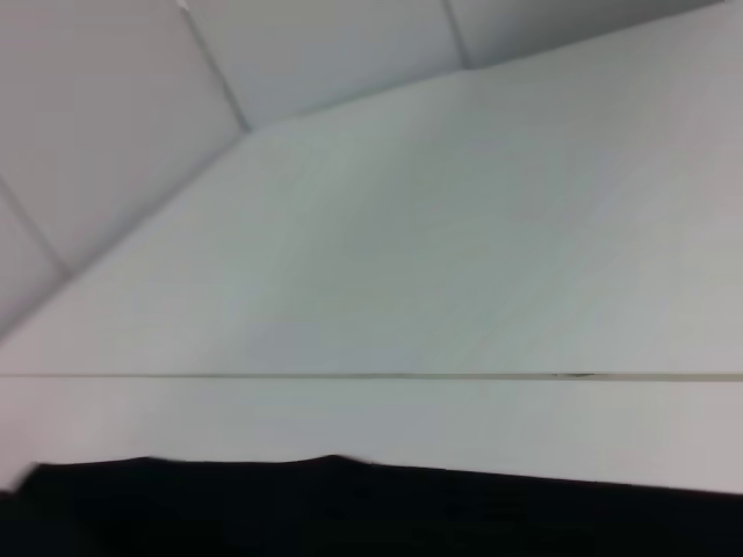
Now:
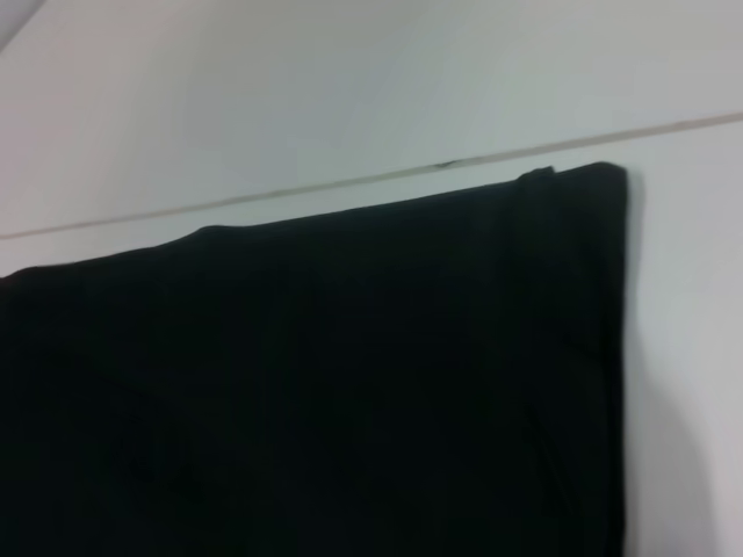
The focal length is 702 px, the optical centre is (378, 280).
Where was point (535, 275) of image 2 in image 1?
[686, 511]
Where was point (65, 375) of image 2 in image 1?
[204, 527]
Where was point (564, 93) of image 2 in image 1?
[714, 324]
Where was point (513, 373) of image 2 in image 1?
out of view
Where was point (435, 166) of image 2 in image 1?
[580, 376]
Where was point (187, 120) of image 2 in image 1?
[338, 292]
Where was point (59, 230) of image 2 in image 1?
[211, 379]
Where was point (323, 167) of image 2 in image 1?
[466, 358]
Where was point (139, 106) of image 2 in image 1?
[296, 273]
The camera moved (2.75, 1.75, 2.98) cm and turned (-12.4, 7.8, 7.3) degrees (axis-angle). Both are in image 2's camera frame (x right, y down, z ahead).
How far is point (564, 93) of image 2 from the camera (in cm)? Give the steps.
Match in image 1: (714, 324)
Lens distortion: small
With the camera's turn undone = (714, 324) rotated by (12.4, -7.8, -7.3) degrees = (600, 137)
Shift in y = 137 - 93 = 44 px
Pixels from centre = 137 - 280 = -143 px
Depth = (focal length · move down - pixels from centre · move ahead) / shift = (702 · 1.75 - (-143) · 2.98) / 44 = (1228.5 - (-426.14)) / 44 = 1654.64 / 44 = 37.6 cm
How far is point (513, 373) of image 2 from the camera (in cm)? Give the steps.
Match in image 1: out of view, so can't triangulate
Estimated depth ≈ 27.4 cm
